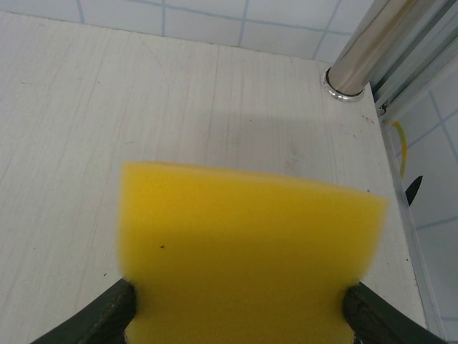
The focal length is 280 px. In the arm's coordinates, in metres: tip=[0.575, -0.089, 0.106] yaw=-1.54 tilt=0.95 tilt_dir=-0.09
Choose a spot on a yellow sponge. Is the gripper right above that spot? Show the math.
Yellow sponge: pixel (236, 257)
Where the gripper would land: (237, 274)
Offset right in the picture ≈ -0.003 m
Offset up in the picture ≈ 0.002 m
Picture right, in the arm's axes = (cos(yaw), sin(yaw)) = (cos(-1.54), sin(-1.54)) = (0.031, -1.000)
Picture up, in the arm's axes = (-sin(yaw), cos(yaw)) = (1.000, 0.031)
Move = offset right · picture right + offset up · picture up = -0.003 · (0.031, -1.000) + 0.002 · (1.000, 0.031) = (0.002, 0.003) m
New position = tip + move = (0.575, -0.089) + (0.002, 0.003) = (0.577, -0.086) m
Length of the move = √(0.002² + 0.003²) = 0.004 m
Lined up (within 0.02 m)? 0.004 < 0.02, so yes
